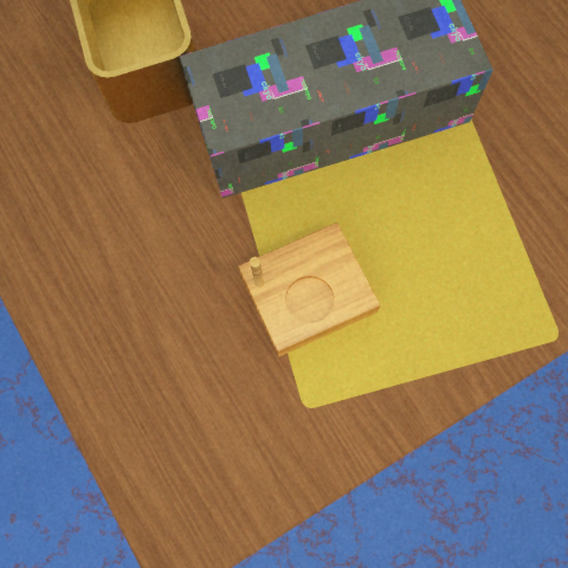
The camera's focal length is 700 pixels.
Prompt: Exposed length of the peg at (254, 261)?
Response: 2.3 inches.

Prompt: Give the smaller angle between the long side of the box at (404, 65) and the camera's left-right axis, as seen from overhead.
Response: 17°.

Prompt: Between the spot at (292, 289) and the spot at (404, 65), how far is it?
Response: 8.1 inches.

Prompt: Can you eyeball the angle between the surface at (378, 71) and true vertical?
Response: 90°.

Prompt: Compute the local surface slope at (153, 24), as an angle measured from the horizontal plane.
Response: 0°.

